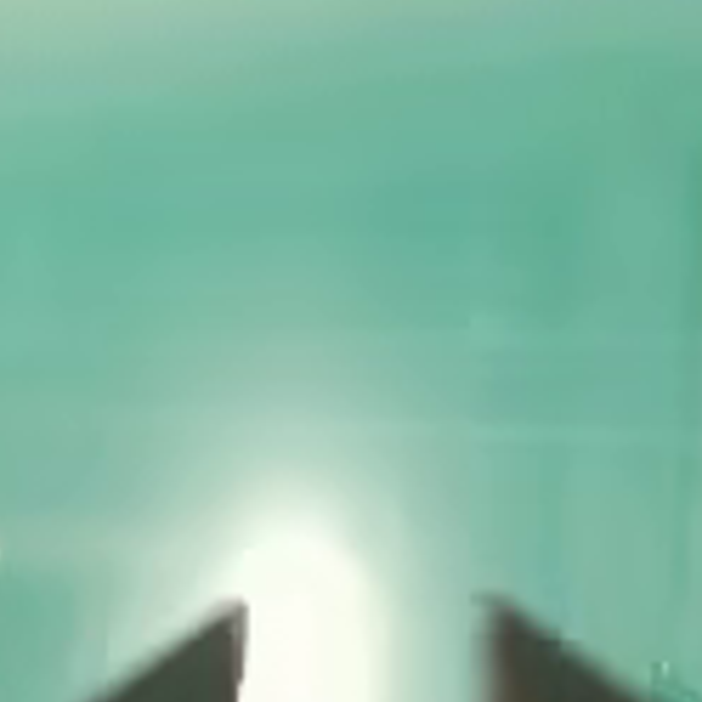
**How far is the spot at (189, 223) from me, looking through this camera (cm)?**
Its depth is about 44 centimetres.

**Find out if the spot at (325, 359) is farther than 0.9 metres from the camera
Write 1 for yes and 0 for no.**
0

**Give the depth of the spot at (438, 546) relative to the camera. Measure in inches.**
The camera is 15 inches from the spot at (438, 546).

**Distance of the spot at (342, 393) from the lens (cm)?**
41 centimetres.

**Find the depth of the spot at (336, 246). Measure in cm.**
I'd say 42 centimetres.

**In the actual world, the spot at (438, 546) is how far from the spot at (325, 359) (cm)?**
roughly 7 centimetres

